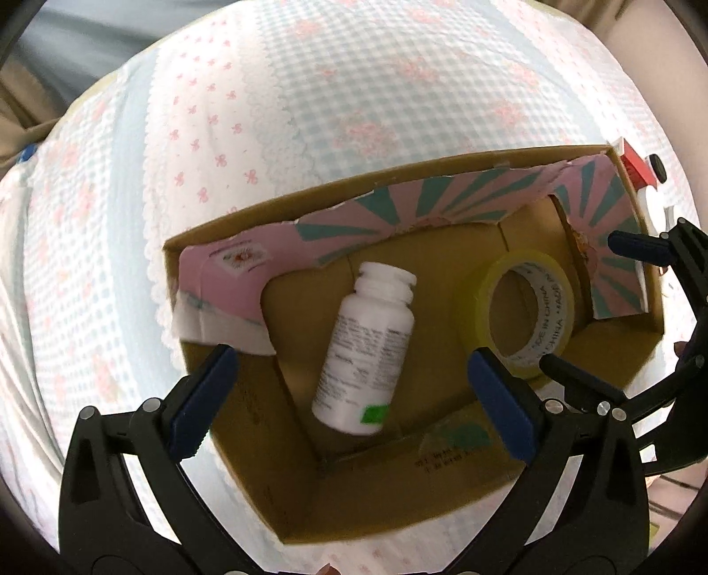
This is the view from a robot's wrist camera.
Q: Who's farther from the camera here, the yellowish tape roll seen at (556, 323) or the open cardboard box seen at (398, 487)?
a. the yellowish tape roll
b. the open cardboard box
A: a. the yellowish tape roll
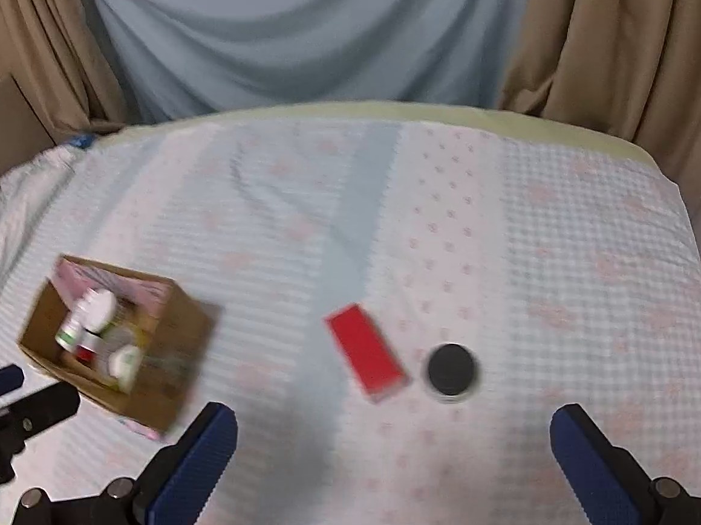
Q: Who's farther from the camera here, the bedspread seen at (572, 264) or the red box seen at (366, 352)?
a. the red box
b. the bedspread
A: b. the bedspread
